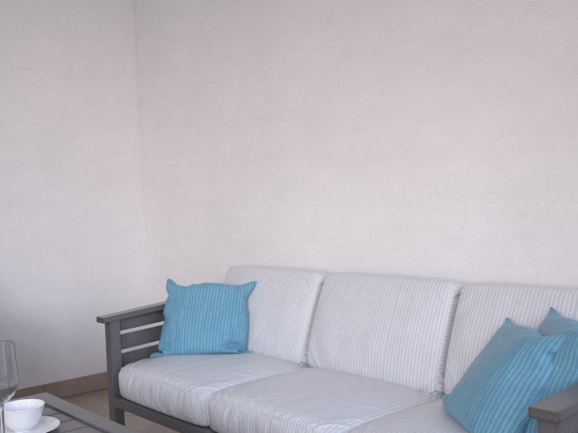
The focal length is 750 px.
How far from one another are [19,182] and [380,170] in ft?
6.83

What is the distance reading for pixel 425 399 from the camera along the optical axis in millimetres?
2577

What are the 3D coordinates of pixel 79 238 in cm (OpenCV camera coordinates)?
(-121, 13, 430)

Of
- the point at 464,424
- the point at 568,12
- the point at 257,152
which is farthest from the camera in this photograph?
the point at 257,152

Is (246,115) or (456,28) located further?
(246,115)

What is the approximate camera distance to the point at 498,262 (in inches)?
108

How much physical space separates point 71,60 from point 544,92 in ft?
9.04

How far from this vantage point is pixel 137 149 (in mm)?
4556

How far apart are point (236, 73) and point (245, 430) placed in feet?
6.31

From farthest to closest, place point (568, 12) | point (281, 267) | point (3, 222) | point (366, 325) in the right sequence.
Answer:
point (3, 222)
point (281, 267)
point (366, 325)
point (568, 12)

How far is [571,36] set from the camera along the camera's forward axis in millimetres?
2490

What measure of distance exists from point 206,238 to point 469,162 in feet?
5.67

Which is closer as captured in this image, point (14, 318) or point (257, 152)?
point (257, 152)

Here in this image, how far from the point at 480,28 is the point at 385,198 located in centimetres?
77

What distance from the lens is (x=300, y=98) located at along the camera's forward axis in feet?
11.4

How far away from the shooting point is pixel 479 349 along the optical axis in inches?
97.7

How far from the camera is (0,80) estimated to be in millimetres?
3998

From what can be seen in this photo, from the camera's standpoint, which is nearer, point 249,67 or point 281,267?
point 281,267

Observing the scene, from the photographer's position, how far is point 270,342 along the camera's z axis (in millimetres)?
3232

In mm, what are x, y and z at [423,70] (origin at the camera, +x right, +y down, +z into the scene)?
(520, -565, 2938)

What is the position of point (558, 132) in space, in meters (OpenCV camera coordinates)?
(0.89, -0.28, 2.55)

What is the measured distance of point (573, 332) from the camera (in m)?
2.00

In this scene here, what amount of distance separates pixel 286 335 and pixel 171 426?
600 mm
